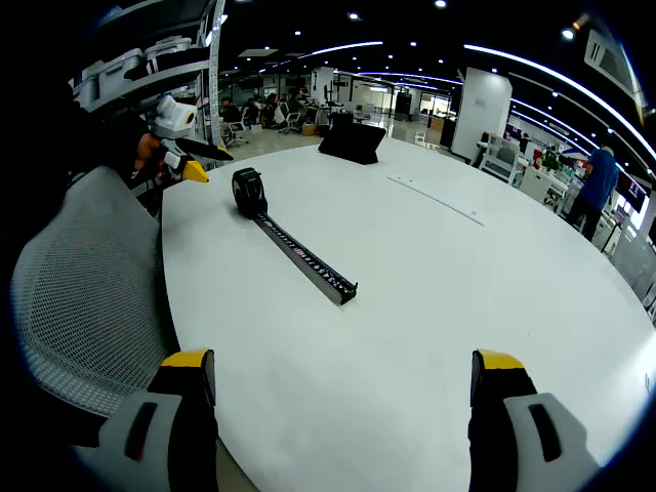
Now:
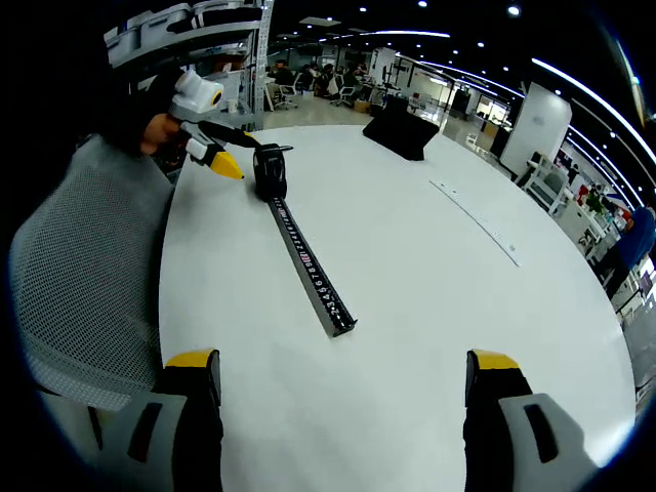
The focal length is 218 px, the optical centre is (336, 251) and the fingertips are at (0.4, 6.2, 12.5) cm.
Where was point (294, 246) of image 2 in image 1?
[287, 246]
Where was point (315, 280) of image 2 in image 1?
[313, 265]
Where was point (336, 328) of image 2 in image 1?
[341, 294]
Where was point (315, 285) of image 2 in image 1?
[314, 269]
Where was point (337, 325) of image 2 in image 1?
[340, 291]
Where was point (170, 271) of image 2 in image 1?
[176, 286]
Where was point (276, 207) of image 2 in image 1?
[261, 221]
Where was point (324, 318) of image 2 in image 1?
[328, 290]
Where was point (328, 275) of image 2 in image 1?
[322, 261]
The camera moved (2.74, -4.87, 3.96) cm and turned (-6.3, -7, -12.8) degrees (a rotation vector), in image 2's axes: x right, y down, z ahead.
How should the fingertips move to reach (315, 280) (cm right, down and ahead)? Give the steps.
Same point in image 1: (313, 265)
Lens distortion: small
Corrected for the turn = (313, 265) rotated by (6.3, 7, 12.8) degrees = (340, 239)
Parallax in y = 239 - 280 = -41 px
Pixels from centre = 239 - 251 = -12 px
Depth = (focal length * move down - pixels from centre * move ahead) / parallax = (218 * (-4.87) - (-12) * 3.96) / (-41) = (-1061.66 - (-47.52)) / (-41) = -1014.14 / (-41) = 24.7 cm
Right of the camera = (x - centre x) * depth / focal length = (315 - 336) * 24.7 / 218 = -2.4 cm
Down from the camera = (y - centre y) * depth / focal length = (280 - 251) * 24.7 / 218 = 3.3 cm
From the fingertips = (right, down, depth) - fingertips = (-2.4, 3.3, 24.7) - (0.4, 6.2, 12.5) = (-2.8, -2.9, 12.2) cm
Between the fingers? no
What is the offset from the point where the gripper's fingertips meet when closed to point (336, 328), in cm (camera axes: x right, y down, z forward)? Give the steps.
Same point in image 1: (341, 294)
Lens distortion: small
Corrected for the turn = (341, 294) rotated by (6.3, 7, 12.8) degrees = (360, 273)
Parallax in y = 273 - 328 = -55 px
Pixels from centre = 273 - 251 = 22 px
Depth = (focal length * move down - pixels from centre * move ahead) / parallax = (218 * (-4.87) - 22 * 3.96) / (-55) = (-1061.66 - 87.12) / (-55) = -1148.78 / (-55) = 20.9 cm
Right of the camera ~ 0.0 cm
Down from the camera ~ 7.7 cm
From the fingertips = (right, down, depth) - fingertips = (0.0, 7.7, 20.9) - (0.4, 6.2, 12.5) = (-0.4, 1.5, 8.4) cm
Between the fingers? no
